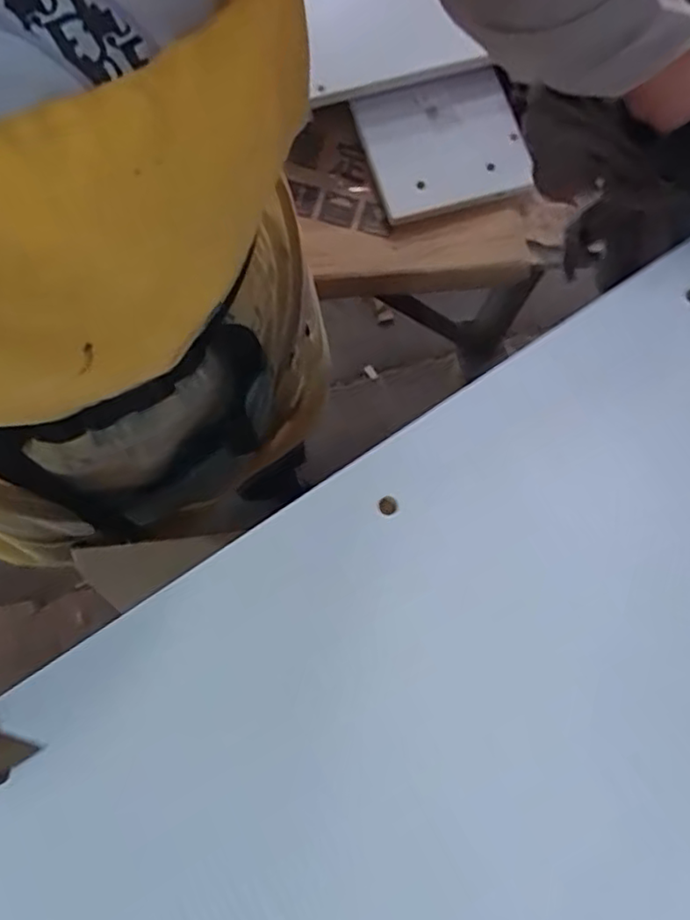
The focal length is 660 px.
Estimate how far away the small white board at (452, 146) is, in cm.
77.7
